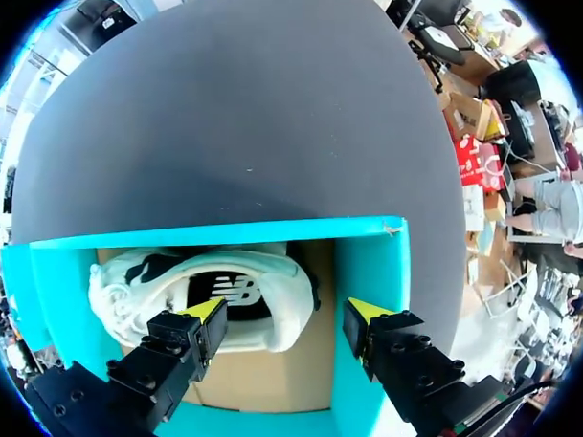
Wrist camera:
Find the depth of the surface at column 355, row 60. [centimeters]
About 24.3 cm

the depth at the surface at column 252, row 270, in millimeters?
About 125 mm

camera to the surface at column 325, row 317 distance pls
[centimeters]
About 21.8 cm

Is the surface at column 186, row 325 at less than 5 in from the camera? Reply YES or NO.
YES

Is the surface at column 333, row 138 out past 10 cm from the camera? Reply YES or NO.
YES

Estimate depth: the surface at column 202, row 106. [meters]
About 0.228 m

